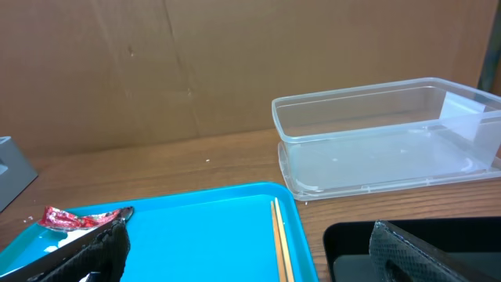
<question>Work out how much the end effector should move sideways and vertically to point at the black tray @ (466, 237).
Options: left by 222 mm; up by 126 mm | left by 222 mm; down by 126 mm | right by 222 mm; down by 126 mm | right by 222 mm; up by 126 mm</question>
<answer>right by 222 mm; down by 126 mm</answer>
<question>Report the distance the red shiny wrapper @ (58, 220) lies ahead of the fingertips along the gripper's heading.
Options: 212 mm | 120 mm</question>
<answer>212 mm</answer>
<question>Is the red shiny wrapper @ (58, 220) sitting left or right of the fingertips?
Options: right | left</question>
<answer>left</answer>
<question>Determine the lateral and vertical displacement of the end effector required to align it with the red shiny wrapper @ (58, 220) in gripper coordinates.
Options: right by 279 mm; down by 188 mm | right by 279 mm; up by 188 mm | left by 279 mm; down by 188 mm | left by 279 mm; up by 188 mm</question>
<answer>left by 279 mm; down by 188 mm</answer>
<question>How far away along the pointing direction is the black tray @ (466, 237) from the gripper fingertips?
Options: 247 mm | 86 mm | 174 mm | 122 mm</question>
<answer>122 mm</answer>
